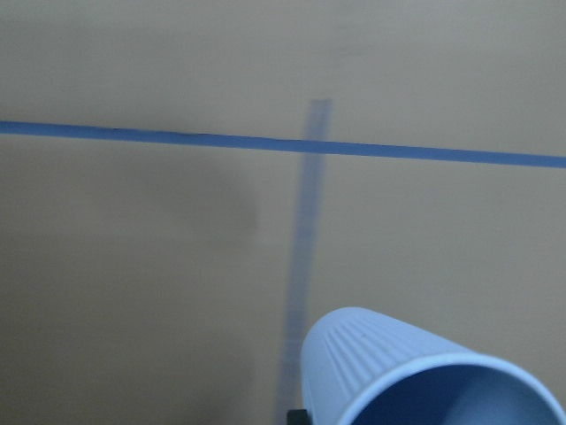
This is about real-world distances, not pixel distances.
Query: Any idea how far the spot at pixel <260, 269> is from the spot at pixel <132, 305>? Roughly is fine.
Result: roughly 11 cm
Query: what depth is the spot at pixel <16, 346> at
Roughly is fine.
Result: roughly 34 cm
Query: Can you tell how far the spot at pixel <260, 269> is from the camera? Roughly is fine.
Result: roughly 35 cm
Query: Is the spot at pixel <132, 305> out past 14 cm from the camera?
Result: yes
Query: how about the spot at pixel <210, 50>, is it farther than 50 cm from the camera
Result: no
Query: I'd like the distance from the camera to the spot at pixel <306, 40>. Roughly is fine.
Result: roughly 34 cm
Query: Quick one: depth of the spot at pixel <128, 22>? Roughly is fine.
Result: roughly 32 cm
